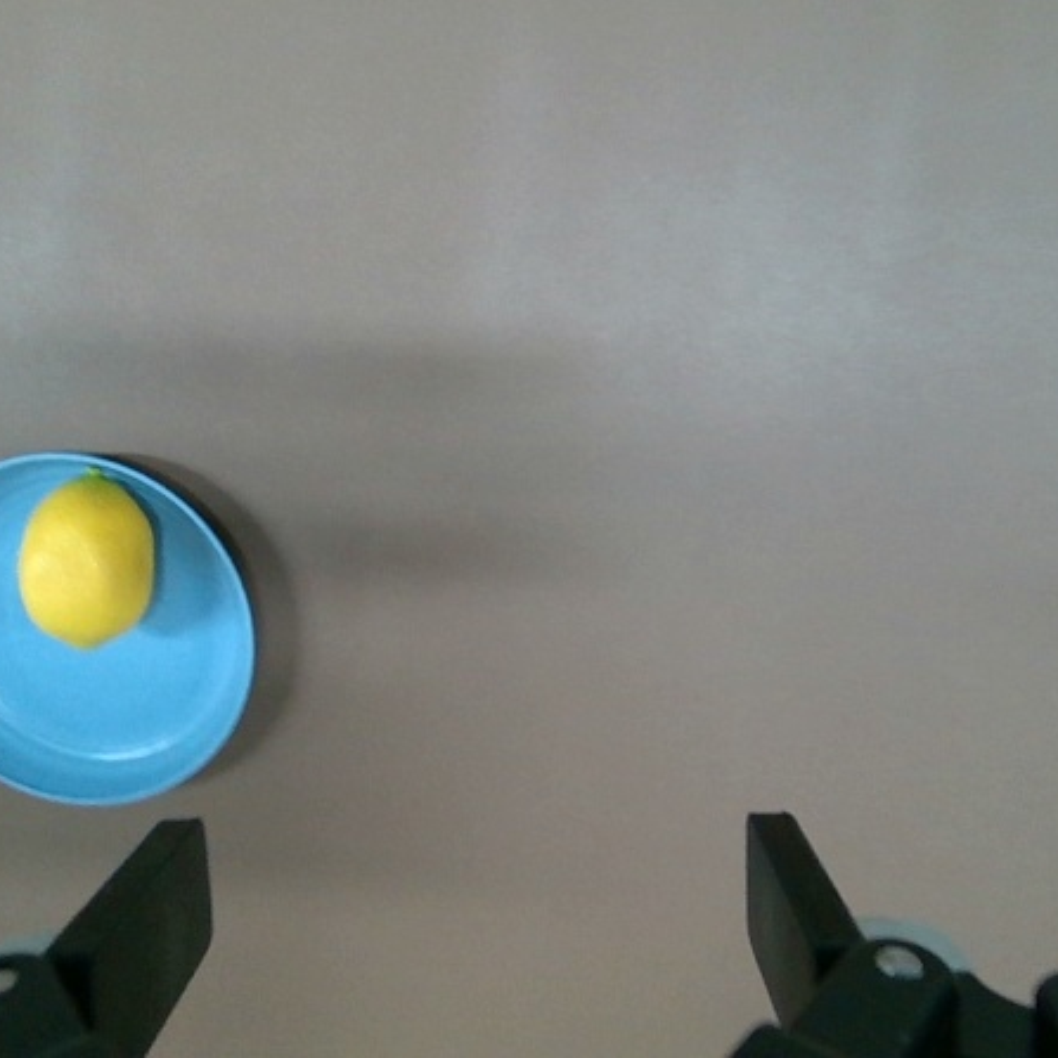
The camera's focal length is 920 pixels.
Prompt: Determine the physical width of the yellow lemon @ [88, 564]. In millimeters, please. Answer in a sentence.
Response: The real width of the yellow lemon @ [88, 564] is roughly 75 mm.

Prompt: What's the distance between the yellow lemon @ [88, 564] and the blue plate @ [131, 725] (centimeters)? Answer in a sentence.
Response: Going straight from the yellow lemon @ [88, 564] to the blue plate @ [131, 725] covers 12.0 cm.

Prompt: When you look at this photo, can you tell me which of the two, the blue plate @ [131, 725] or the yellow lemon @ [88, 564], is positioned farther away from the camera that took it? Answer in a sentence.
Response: Comparing the yellow lemon @ [88, 564] and the blue plate @ [131, 725], the more distant object is the blue plate.

